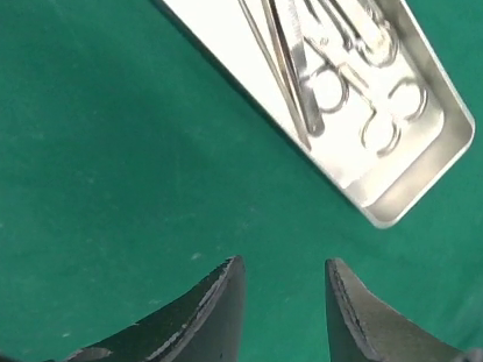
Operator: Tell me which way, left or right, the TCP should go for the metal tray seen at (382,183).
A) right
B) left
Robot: A
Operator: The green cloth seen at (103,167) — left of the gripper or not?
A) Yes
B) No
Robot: A
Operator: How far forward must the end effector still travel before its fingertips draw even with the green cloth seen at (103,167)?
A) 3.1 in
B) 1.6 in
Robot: A
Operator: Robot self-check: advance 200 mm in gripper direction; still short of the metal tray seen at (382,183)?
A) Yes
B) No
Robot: B
